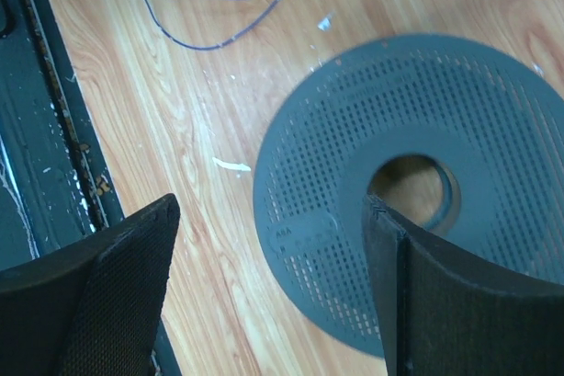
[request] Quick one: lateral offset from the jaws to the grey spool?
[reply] About 3.5 inches to the right.
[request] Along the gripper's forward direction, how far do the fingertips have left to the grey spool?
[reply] 3.9 inches.
